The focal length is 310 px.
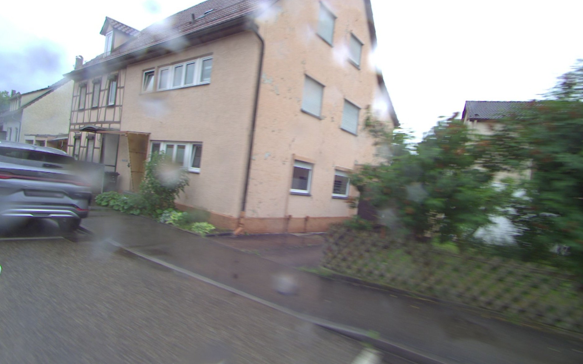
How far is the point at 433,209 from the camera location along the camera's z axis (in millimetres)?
4691

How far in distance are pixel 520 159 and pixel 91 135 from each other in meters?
17.6

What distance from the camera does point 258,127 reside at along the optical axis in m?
8.94

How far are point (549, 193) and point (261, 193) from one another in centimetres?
675

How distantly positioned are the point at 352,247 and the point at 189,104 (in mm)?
7194

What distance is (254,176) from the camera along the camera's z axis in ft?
29.6

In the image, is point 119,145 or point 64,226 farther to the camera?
point 119,145

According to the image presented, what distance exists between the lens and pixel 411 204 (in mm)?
5259

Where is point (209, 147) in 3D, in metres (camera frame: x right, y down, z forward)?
(-2.54, -1.04, 9.60)

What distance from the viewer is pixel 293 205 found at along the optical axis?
10.6 m

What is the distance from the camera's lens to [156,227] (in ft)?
27.2

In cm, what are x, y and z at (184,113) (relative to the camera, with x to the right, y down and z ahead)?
(-368, -228, 1061)

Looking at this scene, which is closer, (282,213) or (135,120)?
(282,213)

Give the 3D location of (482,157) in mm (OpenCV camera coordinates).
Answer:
(3100, -389, 5034)

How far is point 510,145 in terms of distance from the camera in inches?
192

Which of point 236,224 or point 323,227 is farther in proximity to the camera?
point 323,227

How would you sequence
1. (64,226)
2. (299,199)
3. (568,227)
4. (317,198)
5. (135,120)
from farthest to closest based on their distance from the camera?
(135,120) > (317,198) > (299,199) > (64,226) > (568,227)

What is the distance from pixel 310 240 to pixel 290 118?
3821mm

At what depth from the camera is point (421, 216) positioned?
538 cm

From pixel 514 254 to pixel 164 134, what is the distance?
10.8 metres

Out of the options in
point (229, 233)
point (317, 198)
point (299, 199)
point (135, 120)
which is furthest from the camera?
point (135, 120)

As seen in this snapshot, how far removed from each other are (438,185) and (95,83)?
16.9m

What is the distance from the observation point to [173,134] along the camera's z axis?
10944 millimetres
